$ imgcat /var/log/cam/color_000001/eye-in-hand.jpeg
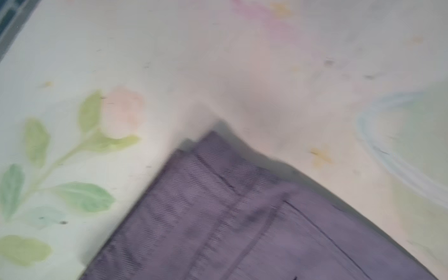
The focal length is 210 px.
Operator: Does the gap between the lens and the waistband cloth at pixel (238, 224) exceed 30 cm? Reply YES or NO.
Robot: NO
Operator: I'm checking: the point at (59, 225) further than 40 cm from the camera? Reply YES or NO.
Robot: NO
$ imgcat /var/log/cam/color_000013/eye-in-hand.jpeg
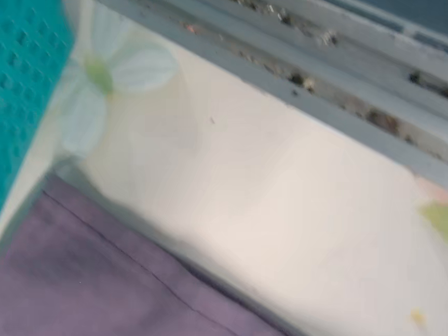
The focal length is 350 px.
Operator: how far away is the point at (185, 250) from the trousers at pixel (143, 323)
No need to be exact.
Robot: 5 cm
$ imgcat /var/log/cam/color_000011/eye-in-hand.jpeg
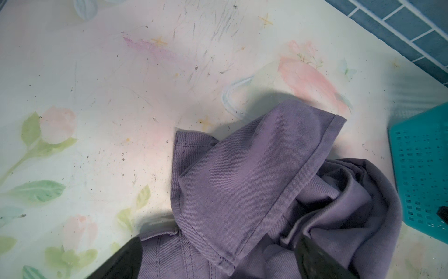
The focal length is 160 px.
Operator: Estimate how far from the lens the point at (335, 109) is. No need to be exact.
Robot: 31 cm
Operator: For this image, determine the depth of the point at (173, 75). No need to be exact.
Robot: 24 cm
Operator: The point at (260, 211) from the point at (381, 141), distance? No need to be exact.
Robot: 34 cm
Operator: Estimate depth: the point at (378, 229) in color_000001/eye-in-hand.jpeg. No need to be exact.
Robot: 21 cm
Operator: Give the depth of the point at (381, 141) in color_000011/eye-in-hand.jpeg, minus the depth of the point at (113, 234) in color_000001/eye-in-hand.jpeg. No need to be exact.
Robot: 15 cm
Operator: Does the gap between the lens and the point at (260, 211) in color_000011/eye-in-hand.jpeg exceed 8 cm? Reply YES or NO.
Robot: YES
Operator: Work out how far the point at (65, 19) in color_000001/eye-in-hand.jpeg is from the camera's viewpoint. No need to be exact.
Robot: 20 cm
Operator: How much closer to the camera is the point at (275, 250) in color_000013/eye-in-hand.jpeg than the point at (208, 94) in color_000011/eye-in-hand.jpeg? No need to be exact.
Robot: 6 cm
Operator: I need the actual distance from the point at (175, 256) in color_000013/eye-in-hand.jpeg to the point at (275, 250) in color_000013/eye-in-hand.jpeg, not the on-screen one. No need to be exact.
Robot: 5 cm
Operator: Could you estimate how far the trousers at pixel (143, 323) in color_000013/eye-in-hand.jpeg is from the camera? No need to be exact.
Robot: 19 cm
